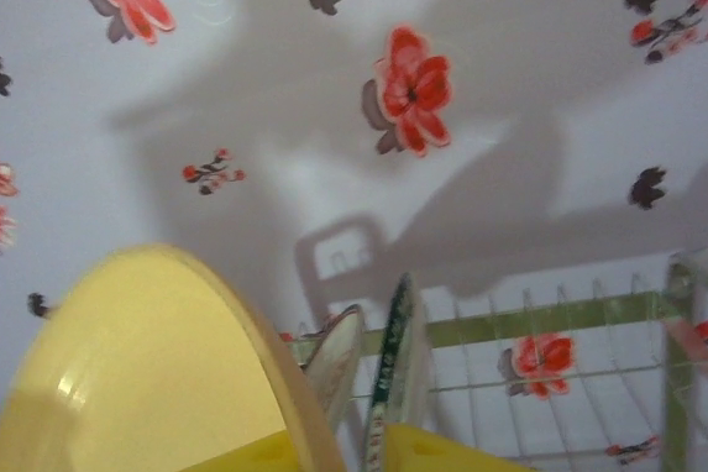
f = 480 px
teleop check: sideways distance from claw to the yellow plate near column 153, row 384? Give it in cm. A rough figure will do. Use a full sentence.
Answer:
In the left-right direction, the yellow plate near column 153, row 384 is displaced from the claw by 6 cm to the left.
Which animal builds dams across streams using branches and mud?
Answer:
Beavers build dams out of branches and mud.
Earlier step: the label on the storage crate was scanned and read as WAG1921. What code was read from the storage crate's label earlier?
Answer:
WAG1921
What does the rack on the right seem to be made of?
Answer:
It seems to be made of metal wire.
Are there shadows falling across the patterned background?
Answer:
Yes, several shadows fall across it.
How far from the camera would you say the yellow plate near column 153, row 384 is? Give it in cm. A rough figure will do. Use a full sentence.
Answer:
The range from the camera to the yellow plate near column 153, row 384 is 16 cm.
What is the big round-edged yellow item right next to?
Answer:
It is next to a couple of thinner dishes standing on edge.
